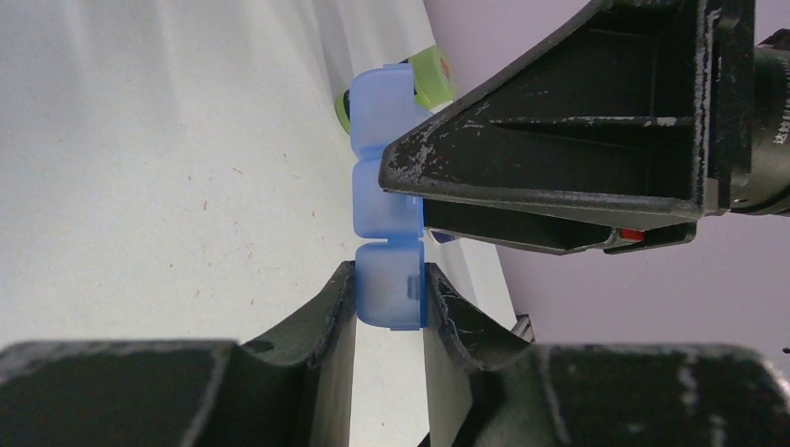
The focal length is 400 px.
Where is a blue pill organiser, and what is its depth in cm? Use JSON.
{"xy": [388, 114], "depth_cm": 12.4}
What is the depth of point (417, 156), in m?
0.12
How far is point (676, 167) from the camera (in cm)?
10.1
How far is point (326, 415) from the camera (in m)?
0.07
